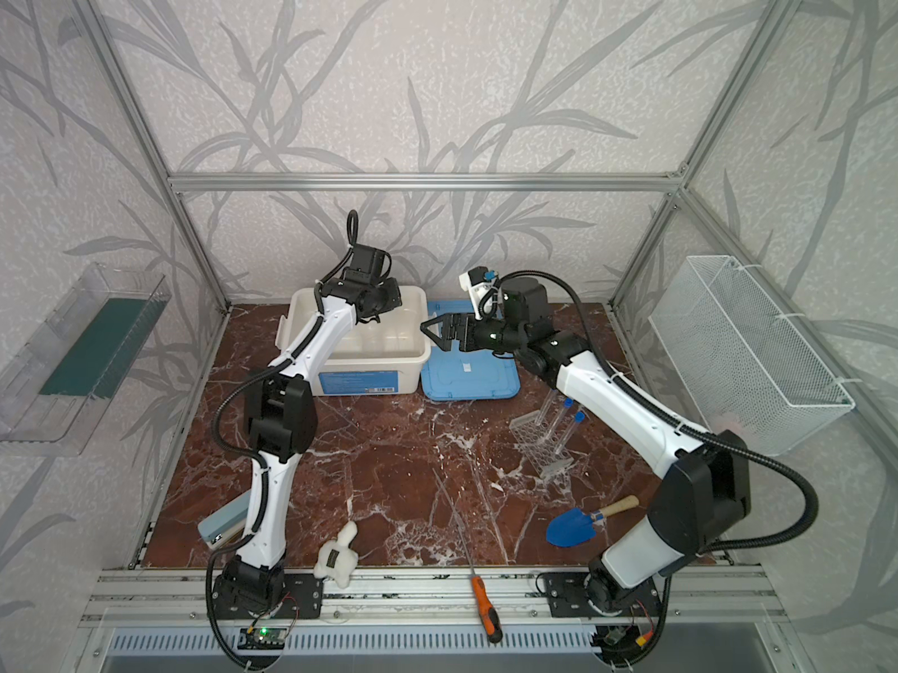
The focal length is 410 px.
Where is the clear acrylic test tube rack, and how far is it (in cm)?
(544, 443), 94.3 cm
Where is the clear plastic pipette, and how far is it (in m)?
(458, 518), 0.840 m
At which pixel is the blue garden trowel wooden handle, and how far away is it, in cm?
(572, 526), 84.1 cm
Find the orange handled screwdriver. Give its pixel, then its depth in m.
(490, 619), 0.707 m
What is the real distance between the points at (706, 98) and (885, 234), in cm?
43.9
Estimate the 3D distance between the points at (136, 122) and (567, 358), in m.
0.940
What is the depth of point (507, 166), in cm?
96.7
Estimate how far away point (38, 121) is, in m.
0.649
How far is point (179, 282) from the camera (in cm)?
106.0
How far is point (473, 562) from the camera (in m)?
0.789
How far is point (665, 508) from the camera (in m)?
0.471
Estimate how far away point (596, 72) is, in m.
0.818
